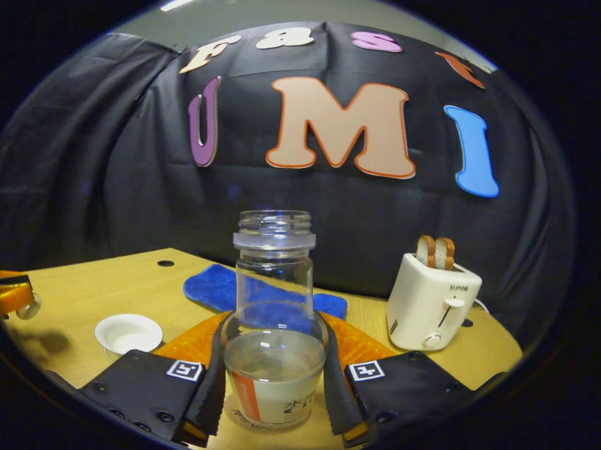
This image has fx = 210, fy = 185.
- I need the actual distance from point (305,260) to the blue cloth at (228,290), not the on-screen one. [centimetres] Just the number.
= 36.1
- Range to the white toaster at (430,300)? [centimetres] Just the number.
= 25.3
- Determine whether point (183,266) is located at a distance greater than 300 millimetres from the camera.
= yep
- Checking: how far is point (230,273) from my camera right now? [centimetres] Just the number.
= 50.3
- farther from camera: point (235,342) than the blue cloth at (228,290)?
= nope
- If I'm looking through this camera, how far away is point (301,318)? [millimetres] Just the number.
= 100
